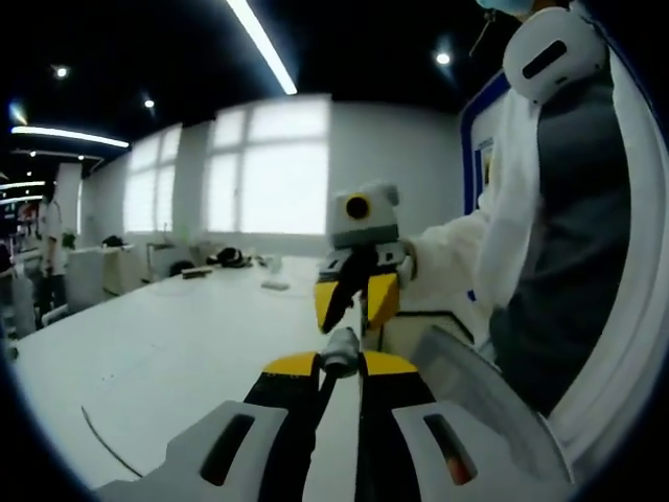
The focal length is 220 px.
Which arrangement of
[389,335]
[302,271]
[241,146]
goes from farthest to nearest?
[241,146]
[389,335]
[302,271]

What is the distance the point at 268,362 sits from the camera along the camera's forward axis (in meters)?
0.514

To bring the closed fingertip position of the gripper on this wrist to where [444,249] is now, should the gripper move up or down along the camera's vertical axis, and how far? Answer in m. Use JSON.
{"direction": "up", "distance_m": 0.063}

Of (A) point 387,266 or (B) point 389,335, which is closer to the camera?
(A) point 387,266

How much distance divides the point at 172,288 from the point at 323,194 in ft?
6.165

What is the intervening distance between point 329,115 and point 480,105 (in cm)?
174.4

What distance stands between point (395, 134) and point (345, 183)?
86.3 centimetres

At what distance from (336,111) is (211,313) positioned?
2.517 m

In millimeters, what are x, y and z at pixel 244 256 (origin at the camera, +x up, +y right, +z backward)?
(-31, -711, -1580)

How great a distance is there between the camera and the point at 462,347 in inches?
9.06

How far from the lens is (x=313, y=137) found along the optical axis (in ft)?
7.737

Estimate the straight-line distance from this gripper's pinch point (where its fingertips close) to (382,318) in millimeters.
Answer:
44

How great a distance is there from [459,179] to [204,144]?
340.1 cm

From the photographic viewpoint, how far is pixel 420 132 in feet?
7.339

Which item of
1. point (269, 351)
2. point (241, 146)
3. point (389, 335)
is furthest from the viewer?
point (241, 146)

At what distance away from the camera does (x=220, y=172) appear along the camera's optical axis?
2477 mm

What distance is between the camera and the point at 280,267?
165.3 centimetres

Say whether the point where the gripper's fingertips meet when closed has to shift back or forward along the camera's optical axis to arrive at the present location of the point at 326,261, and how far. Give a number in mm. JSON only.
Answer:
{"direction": "forward", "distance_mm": 111}

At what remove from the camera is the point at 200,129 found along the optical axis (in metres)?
2.383

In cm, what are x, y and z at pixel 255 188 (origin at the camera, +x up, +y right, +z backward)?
(78.0, -100.0, -249.3)

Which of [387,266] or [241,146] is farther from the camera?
[241,146]

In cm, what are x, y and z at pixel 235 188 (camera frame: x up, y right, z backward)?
(80.7, -128.6, -250.4)

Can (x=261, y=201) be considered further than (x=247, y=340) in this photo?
Yes

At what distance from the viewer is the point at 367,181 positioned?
2393 mm

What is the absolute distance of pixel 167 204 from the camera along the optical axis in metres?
2.563

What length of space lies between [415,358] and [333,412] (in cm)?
21.0

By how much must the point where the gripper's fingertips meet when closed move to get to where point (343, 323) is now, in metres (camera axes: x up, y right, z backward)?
(-0.199, 0.018, -0.656)
